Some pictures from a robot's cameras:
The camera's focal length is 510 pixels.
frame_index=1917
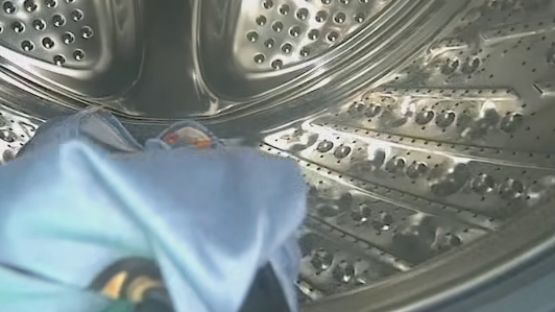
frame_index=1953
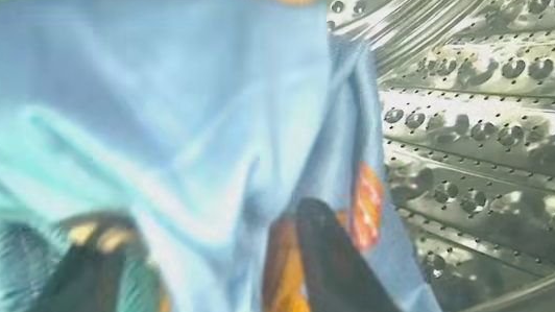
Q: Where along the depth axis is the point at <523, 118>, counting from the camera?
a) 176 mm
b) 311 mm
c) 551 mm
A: b) 311 mm
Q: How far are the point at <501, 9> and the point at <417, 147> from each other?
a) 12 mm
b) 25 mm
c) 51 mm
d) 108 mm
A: d) 108 mm
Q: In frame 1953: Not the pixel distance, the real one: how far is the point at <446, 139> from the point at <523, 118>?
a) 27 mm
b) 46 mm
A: b) 46 mm
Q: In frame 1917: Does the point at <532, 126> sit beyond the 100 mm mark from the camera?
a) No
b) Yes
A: b) Yes
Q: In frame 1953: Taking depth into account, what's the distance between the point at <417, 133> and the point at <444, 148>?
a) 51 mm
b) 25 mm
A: b) 25 mm
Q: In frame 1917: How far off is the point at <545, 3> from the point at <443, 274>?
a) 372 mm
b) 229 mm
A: b) 229 mm
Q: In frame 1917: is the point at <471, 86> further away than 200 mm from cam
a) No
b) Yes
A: b) Yes
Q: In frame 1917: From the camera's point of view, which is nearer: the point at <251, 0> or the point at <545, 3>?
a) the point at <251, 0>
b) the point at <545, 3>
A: b) the point at <545, 3>
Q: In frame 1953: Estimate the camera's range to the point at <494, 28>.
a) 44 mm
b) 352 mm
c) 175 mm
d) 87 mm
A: b) 352 mm
